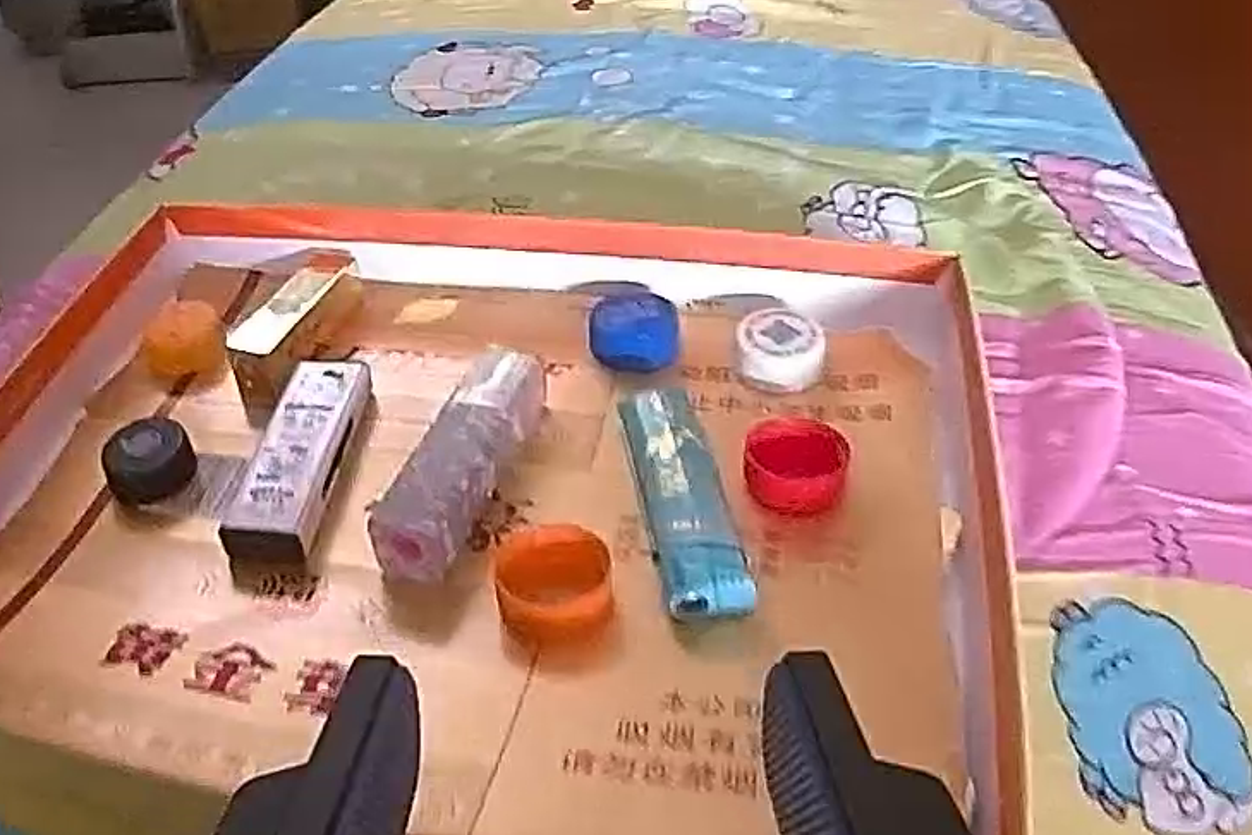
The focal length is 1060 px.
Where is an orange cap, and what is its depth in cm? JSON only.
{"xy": [553, 579], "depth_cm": 27.4}
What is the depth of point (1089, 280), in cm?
38.1
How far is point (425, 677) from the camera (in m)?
0.25
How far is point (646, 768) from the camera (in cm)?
22.2
